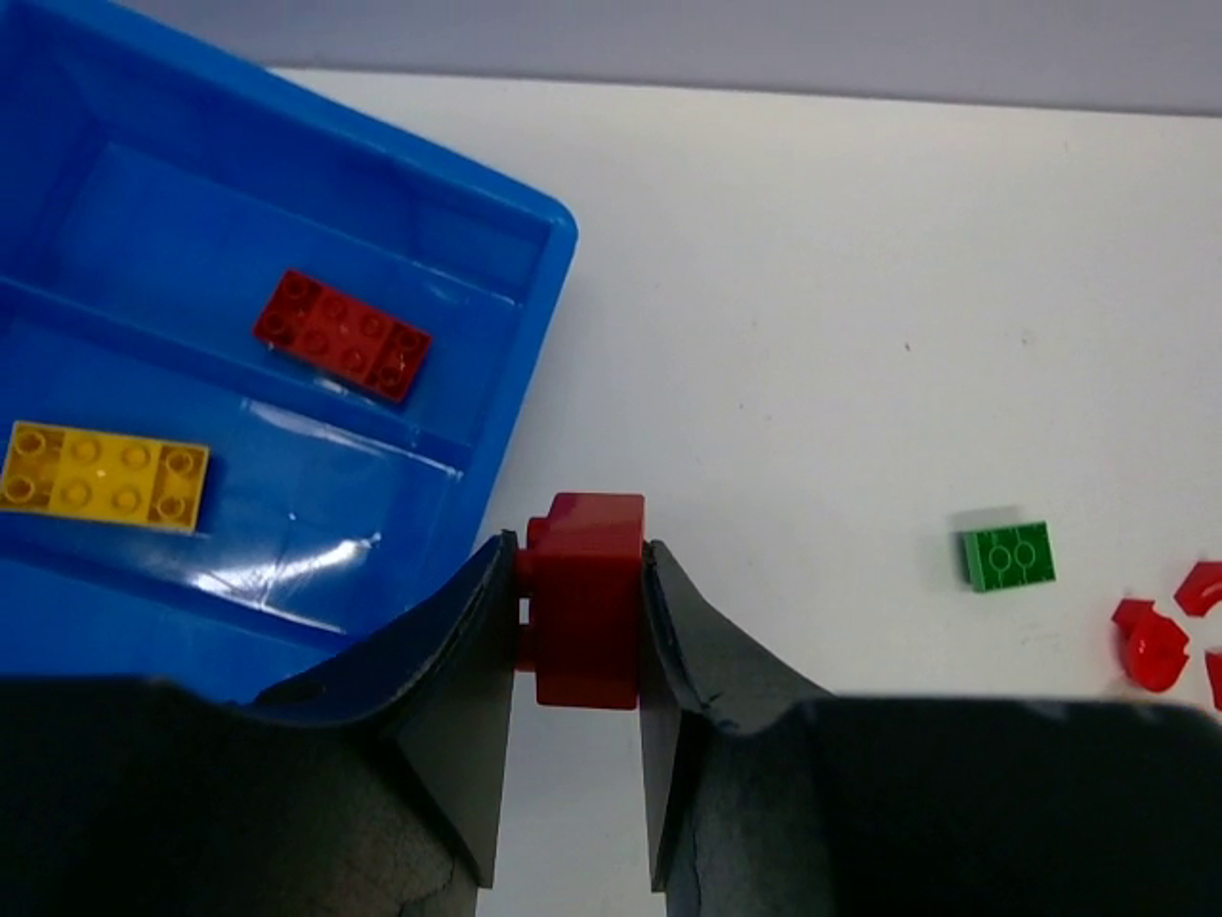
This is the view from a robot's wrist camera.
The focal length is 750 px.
Q1. Is the green brick seen at column 1007, row 558 to the left or right of the small red lego seen at column 316, row 323 in the image? Return JSON.
A1. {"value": "right"}

Q2. On screen, must the small red lego seen at column 316, row 323 move down or up to reach the green brick seen at column 1007, row 558? Return JSON.
A2. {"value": "down"}

Q3. Looking at the gripper camera image, is the green brick seen at column 1007, row 558 narrower than 60 millimeters? Return JSON.
A3. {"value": true}

Q4. Is the small red lego seen at column 316, row 323 under 10 millimeters wide? Return JSON.
A4. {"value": false}

